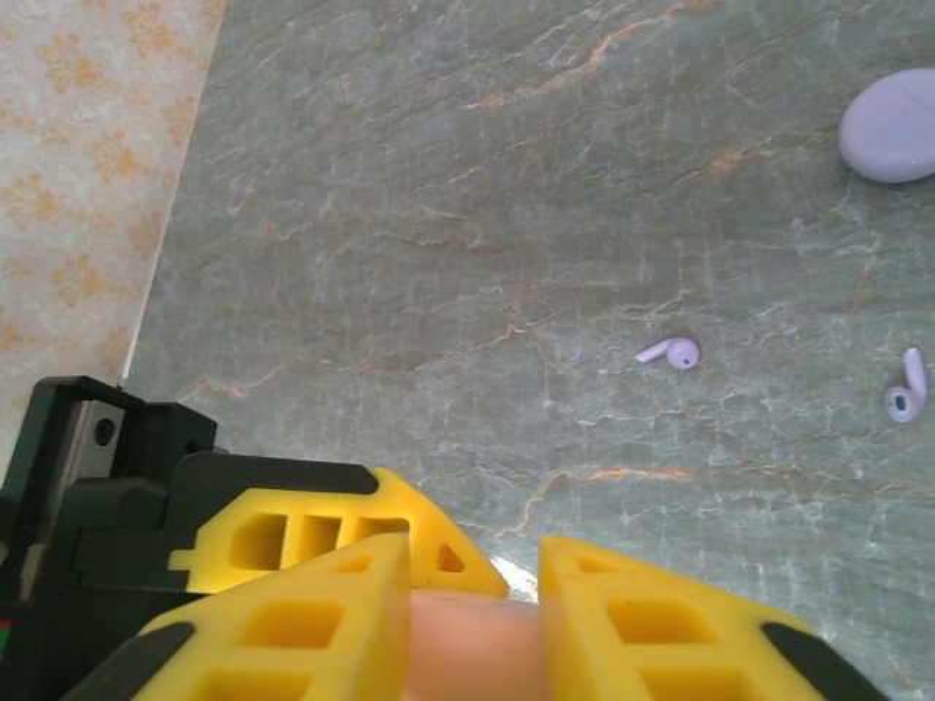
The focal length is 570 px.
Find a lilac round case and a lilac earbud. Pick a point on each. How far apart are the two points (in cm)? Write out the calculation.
Lilac round case: pixel (887, 124), depth ≈ 25.2 cm
Lilac earbud: pixel (680, 351), depth ≈ 29.6 cm
Offset in the image plane ≈ 12.7 cm
Depth offset = 29.6 - 25.2 = 4.4 cm
Total distance = √(offset in the image plane² + depth offset²) = √(12.7² + 4.4²) = 13.4 cm
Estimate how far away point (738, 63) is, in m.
0.309
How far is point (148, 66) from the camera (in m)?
0.627
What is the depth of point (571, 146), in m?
0.358
